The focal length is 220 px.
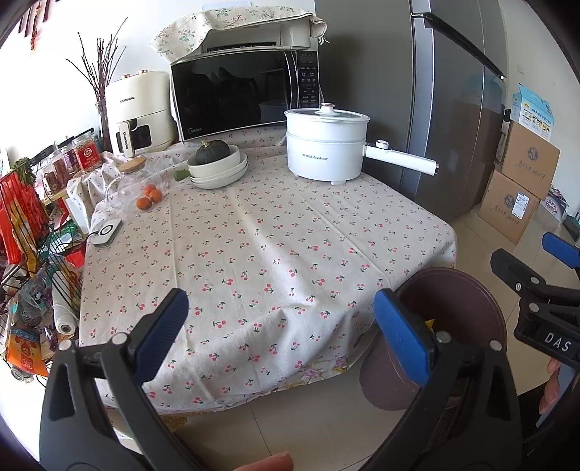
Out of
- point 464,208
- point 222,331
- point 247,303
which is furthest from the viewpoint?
point 464,208

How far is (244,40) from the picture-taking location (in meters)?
0.508

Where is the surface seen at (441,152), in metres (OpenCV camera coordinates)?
(0.500, -0.235, 0.532)

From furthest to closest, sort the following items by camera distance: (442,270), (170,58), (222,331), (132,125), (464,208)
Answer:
1. (464,208)
2. (132,125)
3. (170,58)
4. (442,270)
5. (222,331)

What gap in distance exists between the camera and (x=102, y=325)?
0.248 meters

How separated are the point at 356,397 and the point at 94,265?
676 millimetres

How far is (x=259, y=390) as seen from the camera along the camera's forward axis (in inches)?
10.06

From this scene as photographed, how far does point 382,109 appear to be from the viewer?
0.597m

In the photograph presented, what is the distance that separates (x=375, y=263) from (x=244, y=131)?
22.12 inches

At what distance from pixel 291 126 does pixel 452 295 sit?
54.9cm

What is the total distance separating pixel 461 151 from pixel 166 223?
37.98 inches

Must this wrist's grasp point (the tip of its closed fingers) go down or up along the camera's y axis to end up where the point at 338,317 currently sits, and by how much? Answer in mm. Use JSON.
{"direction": "down", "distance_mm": 79}

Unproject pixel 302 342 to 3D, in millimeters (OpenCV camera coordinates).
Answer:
(29, 149, 264)

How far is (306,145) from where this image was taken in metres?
0.516

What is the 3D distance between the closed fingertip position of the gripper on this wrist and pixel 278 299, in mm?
185

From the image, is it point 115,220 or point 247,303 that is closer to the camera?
point 247,303

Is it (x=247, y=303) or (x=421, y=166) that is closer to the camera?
(x=247, y=303)

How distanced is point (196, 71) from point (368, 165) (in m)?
0.655

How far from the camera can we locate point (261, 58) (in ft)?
1.667

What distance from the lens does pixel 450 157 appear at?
0.566 meters

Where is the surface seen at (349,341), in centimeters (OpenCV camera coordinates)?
(10.9, 17.9, 30.9)

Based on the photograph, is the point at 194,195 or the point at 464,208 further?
the point at 464,208

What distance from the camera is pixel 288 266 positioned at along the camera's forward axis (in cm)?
33.4

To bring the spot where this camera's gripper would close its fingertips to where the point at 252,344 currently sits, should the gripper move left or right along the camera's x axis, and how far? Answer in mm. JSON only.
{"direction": "left", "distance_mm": 34}

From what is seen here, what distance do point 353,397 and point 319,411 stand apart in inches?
3.54

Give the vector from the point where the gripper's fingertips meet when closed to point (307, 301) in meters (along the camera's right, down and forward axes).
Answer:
(0.035, 0.060, 0.148)

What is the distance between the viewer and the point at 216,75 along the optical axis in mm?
498
